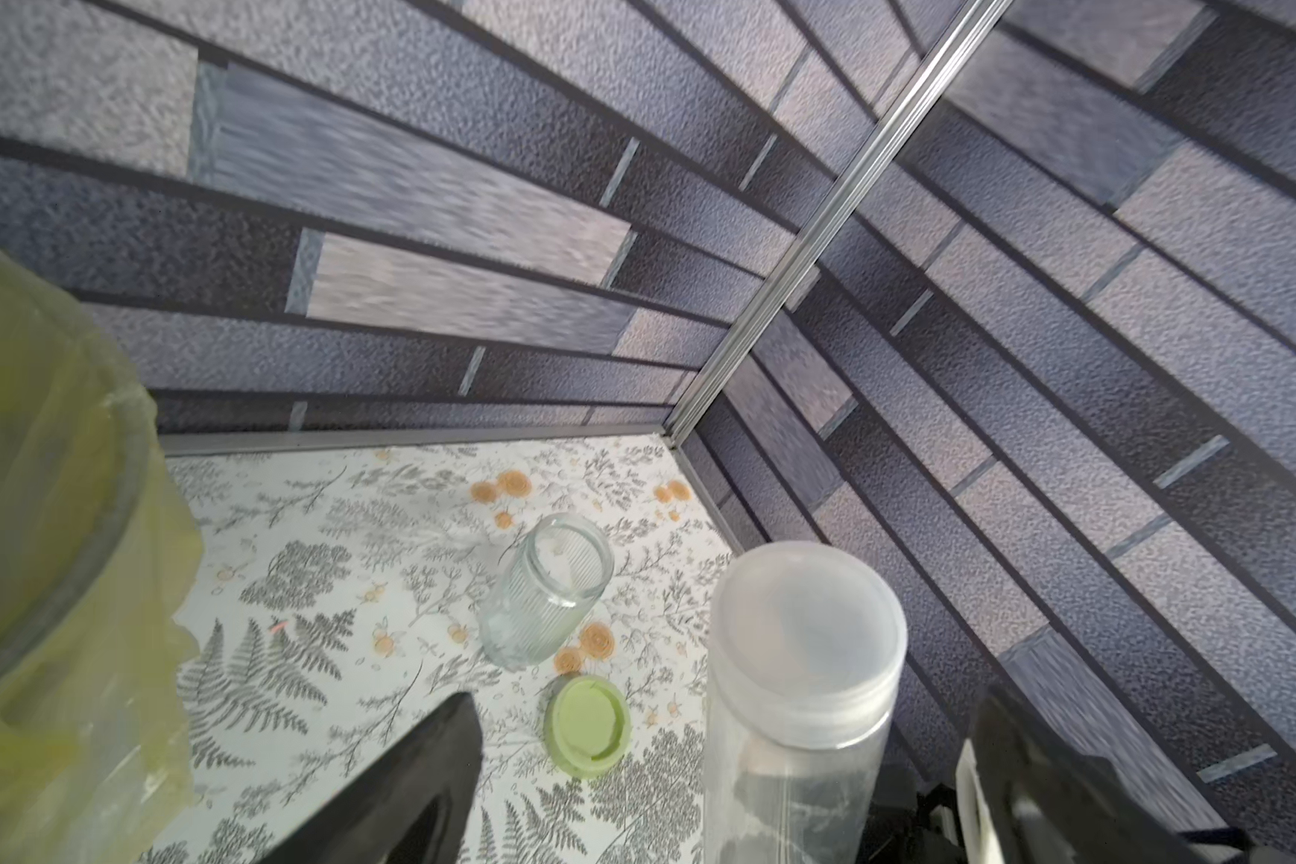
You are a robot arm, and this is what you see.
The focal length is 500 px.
Input: In a horizontally mirrored copy of this shot, the pale green lid at (586, 721) sits on which side of the frosted white lid at (810, 625), right or left?
Output: Right
Input: If the frosted white lid at (810, 625) were shoved straight away from the pale green lid at (586, 721), which way would it slide in the camera's view, left or right?
Output: Right
Input: If the camera's near clipping plane were pushed steadily outward, which of the pale green lid at (586, 721) or the frosted white lid at (810, 625) would get clipped first?
Output: The frosted white lid
